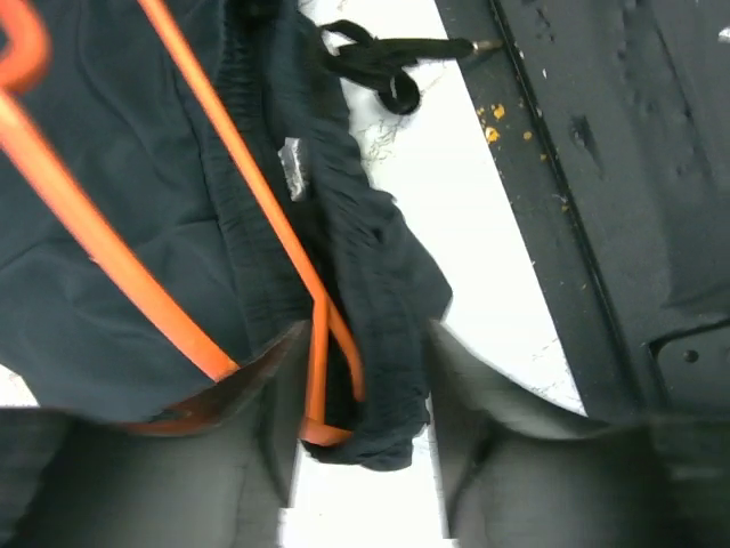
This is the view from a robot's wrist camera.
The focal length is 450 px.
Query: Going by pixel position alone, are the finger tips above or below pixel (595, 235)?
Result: below
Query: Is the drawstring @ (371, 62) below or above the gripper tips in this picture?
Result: above
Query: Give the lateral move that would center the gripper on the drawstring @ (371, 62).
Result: right by 2 mm
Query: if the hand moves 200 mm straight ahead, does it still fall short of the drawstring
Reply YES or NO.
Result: NO
